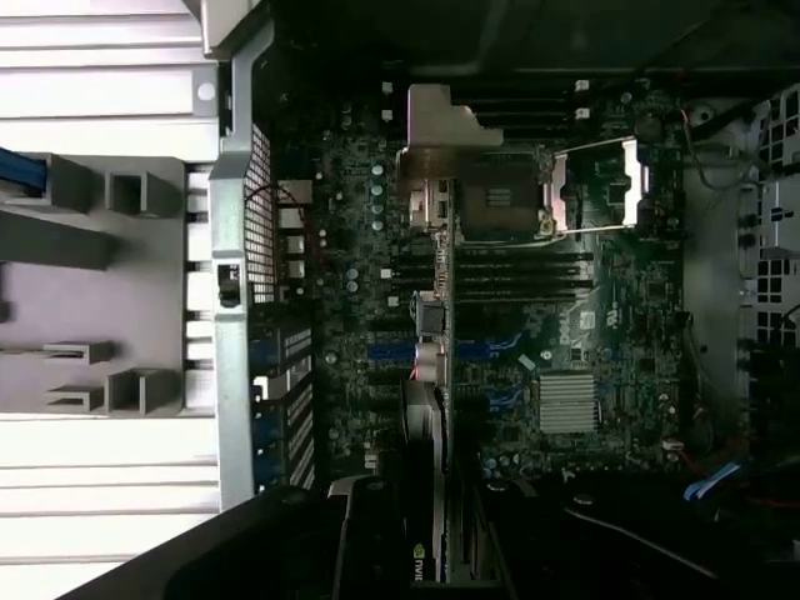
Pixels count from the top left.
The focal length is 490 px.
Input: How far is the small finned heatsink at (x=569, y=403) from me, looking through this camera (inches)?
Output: 14.8 inches, roughly.
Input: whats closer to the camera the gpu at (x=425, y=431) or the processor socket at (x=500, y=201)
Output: The gpu sits closer.
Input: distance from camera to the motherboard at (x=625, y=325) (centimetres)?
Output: Its depth is about 37.8 centimetres.
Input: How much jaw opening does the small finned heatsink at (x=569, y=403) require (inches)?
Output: Around 1.7 inches, I'd say.
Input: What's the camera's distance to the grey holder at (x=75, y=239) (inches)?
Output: Somewhere near 14.0 inches.
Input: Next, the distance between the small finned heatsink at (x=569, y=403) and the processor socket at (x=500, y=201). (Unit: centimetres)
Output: roughly 16.3 centimetres
